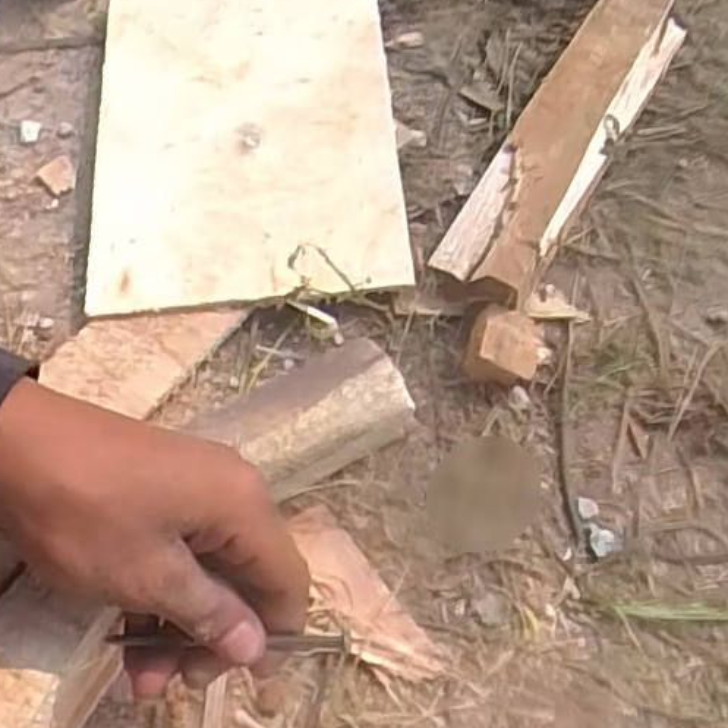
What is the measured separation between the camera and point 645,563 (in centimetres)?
44.2

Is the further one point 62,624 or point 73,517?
point 62,624

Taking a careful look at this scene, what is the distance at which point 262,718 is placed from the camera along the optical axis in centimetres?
40.2

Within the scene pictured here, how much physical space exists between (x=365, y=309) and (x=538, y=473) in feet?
0.419

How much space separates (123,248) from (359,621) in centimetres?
24.8

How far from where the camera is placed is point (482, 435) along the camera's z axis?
0.470m

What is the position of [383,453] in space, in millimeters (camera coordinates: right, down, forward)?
(10, 47, 463)

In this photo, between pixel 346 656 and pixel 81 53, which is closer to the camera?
pixel 346 656

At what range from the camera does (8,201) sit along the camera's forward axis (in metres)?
0.548

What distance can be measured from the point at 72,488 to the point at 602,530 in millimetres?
273

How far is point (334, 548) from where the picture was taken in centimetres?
44.0

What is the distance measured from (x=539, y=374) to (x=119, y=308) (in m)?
0.234

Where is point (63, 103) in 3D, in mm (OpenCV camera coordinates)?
(-200, -173, 587)

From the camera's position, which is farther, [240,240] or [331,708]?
[240,240]

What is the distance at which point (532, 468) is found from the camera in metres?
0.461

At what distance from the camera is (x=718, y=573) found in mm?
439

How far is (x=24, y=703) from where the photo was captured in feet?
1.043

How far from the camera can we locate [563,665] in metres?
0.416

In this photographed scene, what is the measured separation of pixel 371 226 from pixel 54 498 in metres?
0.277

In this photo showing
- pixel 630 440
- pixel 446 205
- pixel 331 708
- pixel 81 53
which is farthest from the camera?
pixel 81 53

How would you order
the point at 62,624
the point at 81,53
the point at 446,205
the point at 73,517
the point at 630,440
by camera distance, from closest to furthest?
the point at 73,517 < the point at 62,624 < the point at 630,440 < the point at 446,205 < the point at 81,53

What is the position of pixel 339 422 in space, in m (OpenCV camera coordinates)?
(-0.012, 0.029, 0.434)

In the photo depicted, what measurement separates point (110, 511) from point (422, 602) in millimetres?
191
